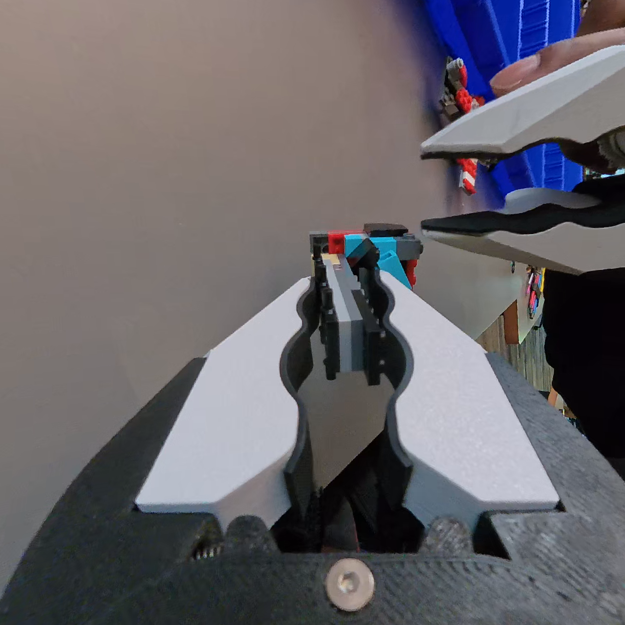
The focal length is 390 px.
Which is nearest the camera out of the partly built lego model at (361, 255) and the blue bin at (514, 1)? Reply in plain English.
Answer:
the partly built lego model
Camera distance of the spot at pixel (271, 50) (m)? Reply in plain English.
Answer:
I'd say 0.188 m.
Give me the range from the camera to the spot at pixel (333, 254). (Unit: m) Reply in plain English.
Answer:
Roughly 0.159 m from the viewpoint.
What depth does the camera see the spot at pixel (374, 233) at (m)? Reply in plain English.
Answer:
I'd estimate 0.159 m.
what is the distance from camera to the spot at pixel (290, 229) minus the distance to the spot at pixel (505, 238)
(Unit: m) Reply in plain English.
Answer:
The spot at pixel (290, 229) is farther by 0.061 m.
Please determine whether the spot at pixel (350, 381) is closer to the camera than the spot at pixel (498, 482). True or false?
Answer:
False
